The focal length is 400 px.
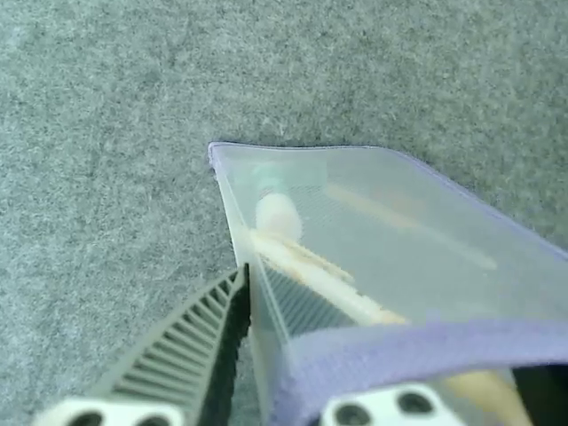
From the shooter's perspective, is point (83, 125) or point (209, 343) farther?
point (83, 125)

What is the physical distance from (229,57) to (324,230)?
112 mm

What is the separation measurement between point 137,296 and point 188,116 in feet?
0.343

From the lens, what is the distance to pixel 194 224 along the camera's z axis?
0.228m

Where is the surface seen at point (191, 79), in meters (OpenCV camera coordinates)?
(-0.051, -0.075, 0.226)

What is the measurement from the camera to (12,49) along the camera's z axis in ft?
0.693

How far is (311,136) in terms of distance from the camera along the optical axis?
239mm

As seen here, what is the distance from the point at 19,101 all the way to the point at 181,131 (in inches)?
3.34

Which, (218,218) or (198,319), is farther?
(218,218)

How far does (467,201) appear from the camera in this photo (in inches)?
9.44

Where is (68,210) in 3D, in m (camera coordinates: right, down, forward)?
(-0.115, -0.001, 0.217)

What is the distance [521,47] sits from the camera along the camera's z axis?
25.8cm

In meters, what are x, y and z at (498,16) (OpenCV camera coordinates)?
(0.137, -0.123, 0.253)

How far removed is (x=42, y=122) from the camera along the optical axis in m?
0.215

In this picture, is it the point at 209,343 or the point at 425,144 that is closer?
the point at 209,343

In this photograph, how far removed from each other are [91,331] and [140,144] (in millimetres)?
106

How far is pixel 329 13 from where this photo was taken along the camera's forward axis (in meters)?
0.237

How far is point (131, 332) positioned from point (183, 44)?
0.162 meters

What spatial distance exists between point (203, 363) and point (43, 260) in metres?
0.165

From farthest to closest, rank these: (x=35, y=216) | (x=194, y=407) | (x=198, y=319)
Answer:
(x=35, y=216), (x=198, y=319), (x=194, y=407)

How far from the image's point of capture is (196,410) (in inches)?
3.06

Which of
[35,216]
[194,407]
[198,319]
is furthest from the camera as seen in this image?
[35,216]

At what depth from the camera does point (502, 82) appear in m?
0.256
